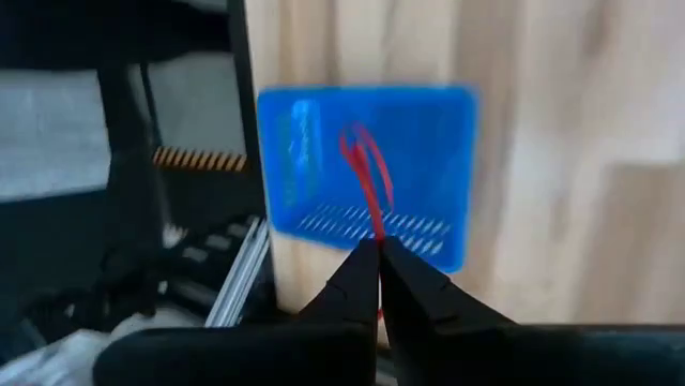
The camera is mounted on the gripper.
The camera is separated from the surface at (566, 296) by 24.6 centimeters.
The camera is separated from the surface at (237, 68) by 32.6 centimeters.
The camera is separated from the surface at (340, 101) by 28.2 centimeters.
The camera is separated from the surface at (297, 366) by 3.6 centimeters.
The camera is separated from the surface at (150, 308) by 51.5 centimeters.
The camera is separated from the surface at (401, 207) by 28.7 centimeters.
